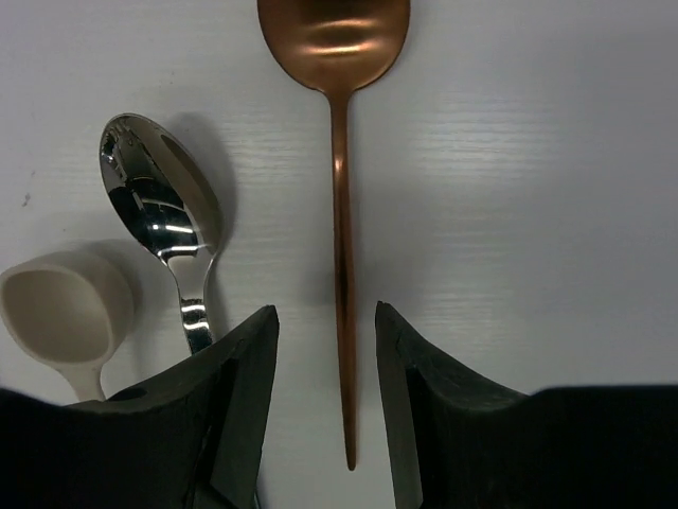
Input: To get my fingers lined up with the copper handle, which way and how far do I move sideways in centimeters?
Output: right 0.7 cm
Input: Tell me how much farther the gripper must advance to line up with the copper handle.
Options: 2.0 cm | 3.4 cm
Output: 2.0 cm
